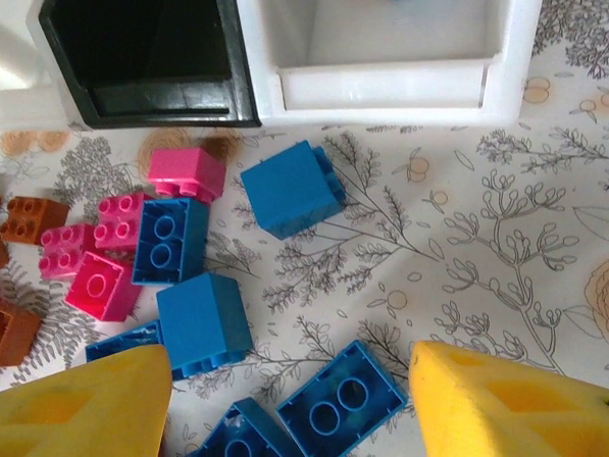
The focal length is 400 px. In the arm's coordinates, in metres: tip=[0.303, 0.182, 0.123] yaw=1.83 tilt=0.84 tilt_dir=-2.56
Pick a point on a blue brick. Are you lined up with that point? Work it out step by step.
Blue brick: at (351, 396)
Going straight down, the gripper lands at: (358, 357)
Error right in the picture ≈ -0.004 m
Error up in the picture ≈ -0.015 m
Picture right, in the arm's axes = (cos(yaw), sin(yaw)) = (cos(1.83), sin(1.83)) = (-0.256, 0.967)
Picture up, in the arm's axes = (-sin(yaw), cos(yaw)) = (-0.967, -0.256)
Move = error right × picture right + error up × picture up = -0.004 × (-0.256, 0.967) + (-0.015) × (-0.967, -0.256) = (0.016, 0.000) m
Goal = tip + move = (0.303, 0.182) + (0.016, 0.000) = (0.319, 0.182) m
Distance to move = √(0.016² + 0.000²) = 0.016 m
Lined up (within 0.02 m)? 0.016 < 0.02, so yes
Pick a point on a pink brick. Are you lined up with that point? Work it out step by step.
Pink brick: at (186, 171)
Going straight down, the gripper lands at: (358, 357)
Error right in the picture ≈ -0.082 m
Error up in the picture ≈ 0.095 m
Picture right, in the arm's axes = (cos(yaw), sin(yaw)) = (cos(1.83), sin(1.83)) = (-0.256, 0.967)
Picture up, in the arm's axes = (-sin(yaw), cos(yaw)) = (-0.967, -0.256)
Move = error right × picture right + error up × picture up = -0.082 × (-0.256, 0.967) + 0.095 × (-0.967, -0.256) = (-0.071, -0.104) m
Goal = tip + move = (0.303, 0.182) + (-0.071, -0.104) = (0.232, 0.078) m
Distance to move = √((-0.071)² + (-0.104)²) = 0.126 m
Lined up (within 0.02 m)? 0.126 ≥ 0.02, so no
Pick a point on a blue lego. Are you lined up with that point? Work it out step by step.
Blue lego: at (295, 191)
Going straight down, the gripper lands at: (358, 357)
Error right in the picture ≈ -0.021 m
Error up in the picture ≈ 0.075 m
Picture right, in the arm's axes = (cos(yaw), sin(yaw)) = (cos(1.83), sin(1.83)) = (-0.256, 0.967)
Picture up, in the arm's axes = (-sin(yaw), cos(yaw)) = (-0.967, -0.256)
Move = error right × picture right + error up × picture up = -0.021 × (-0.256, 0.967) + 0.075 × (-0.967, -0.256) = (-0.067, -0.040) m
Goal = tip + move = (0.303, 0.182) + (-0.067, -0.040) = (0.236, 0.142) m
Distance to move = √((-0.067)² + (-0.040)²) = 0.078 m
Lined up (within 0.02 m)? 0.078 ≥ 0.02, so no
